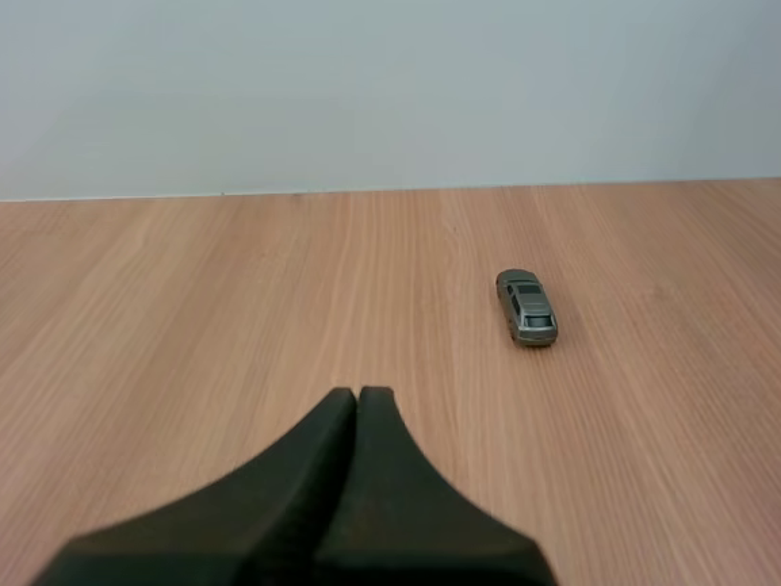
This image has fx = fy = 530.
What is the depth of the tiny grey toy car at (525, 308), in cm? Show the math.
Actual size ≈ 2.6 cm
Endpoints: (506, 315), (546, 301)
Apparent size = √((546 - 506)² + (315 - 301)²) = 42 px
Distance = focal length × actual size / apparent size = 530 × 2.6 / 42 = 32.8 cm
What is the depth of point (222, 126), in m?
0.45
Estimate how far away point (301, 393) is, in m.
0.29
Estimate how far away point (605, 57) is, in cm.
42.4
